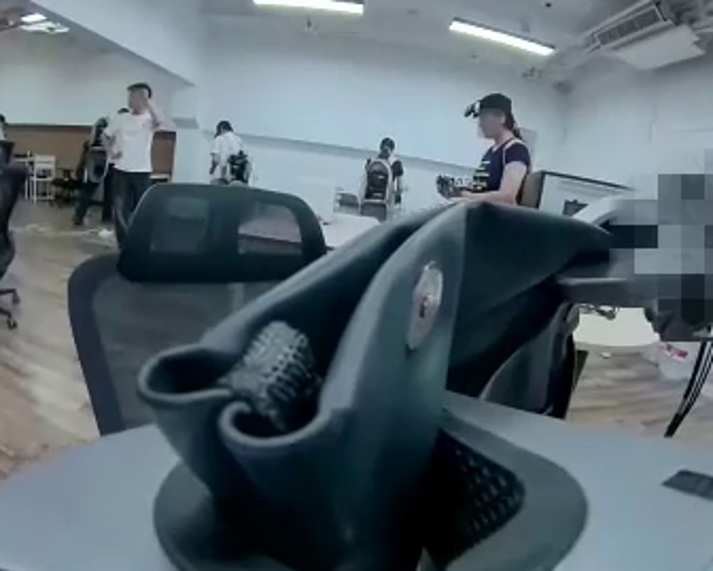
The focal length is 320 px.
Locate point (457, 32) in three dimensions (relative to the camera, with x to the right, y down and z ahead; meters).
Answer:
(1.390, -3.388, 3.379)

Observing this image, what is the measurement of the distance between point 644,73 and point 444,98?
8.970 feet

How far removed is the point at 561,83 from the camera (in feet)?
12.867

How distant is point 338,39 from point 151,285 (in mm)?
4720

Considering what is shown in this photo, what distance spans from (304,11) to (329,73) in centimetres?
92.9

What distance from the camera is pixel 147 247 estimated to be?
45.8cm

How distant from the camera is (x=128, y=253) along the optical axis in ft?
1.455

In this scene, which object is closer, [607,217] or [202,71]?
[607,217]

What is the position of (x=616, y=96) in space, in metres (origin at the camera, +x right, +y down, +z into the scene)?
(3.486, -2.353, 3.022)

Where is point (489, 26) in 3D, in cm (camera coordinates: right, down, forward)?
(144.9, -273.2, 257.2)

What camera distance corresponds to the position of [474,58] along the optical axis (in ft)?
12.578

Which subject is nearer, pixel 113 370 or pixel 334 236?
pixel 113 370

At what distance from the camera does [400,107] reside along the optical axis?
4099 millimetres

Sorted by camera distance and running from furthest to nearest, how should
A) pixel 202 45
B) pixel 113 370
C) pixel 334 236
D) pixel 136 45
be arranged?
pixel 202 45 > pixel 136 45 > pixel 334 236 > pixel 113 370

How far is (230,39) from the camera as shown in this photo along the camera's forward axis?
141.63 inches

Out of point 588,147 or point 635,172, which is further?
point 588,147

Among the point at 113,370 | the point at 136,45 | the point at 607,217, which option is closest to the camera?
the point at 607,217

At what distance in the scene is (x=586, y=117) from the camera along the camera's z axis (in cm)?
363.9

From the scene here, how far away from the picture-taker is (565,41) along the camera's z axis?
291.3cm

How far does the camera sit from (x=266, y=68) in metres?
3.797

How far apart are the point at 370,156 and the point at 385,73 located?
1248 millimetres

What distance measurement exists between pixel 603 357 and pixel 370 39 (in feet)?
15.690

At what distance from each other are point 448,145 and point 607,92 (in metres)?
2.446
